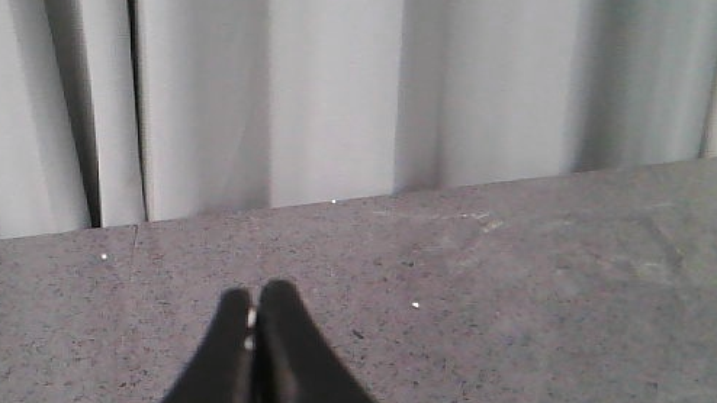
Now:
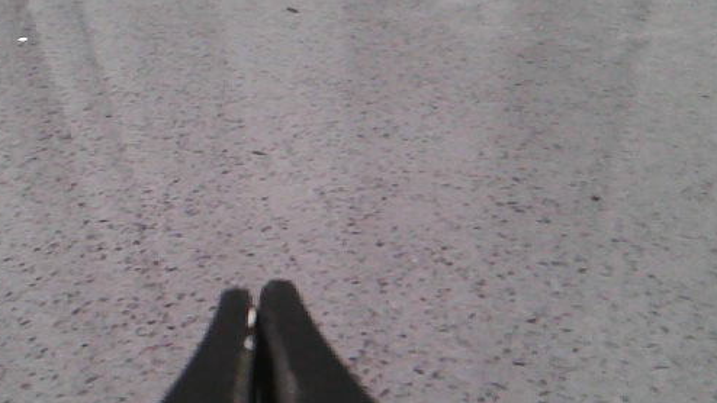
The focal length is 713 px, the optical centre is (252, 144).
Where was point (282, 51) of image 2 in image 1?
out of view
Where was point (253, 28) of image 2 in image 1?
hidden
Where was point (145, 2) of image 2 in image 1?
hidden
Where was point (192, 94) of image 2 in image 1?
out of view
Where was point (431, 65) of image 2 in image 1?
out of view
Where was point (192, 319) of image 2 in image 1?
out of view
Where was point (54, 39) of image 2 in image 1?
[151, 377]
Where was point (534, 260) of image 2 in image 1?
out of view
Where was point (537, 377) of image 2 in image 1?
out of view
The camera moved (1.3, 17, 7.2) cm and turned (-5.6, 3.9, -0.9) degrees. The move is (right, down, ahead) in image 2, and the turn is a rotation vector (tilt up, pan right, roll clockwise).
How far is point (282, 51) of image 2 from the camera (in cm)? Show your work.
Same point in image 1: out of view, so can't triangulate
Depth by eye ~ 39.3 cm
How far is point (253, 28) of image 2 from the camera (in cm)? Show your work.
Same point in image 1: hidden, so can't triangulate
Depth by eye ~ 42.6 cm
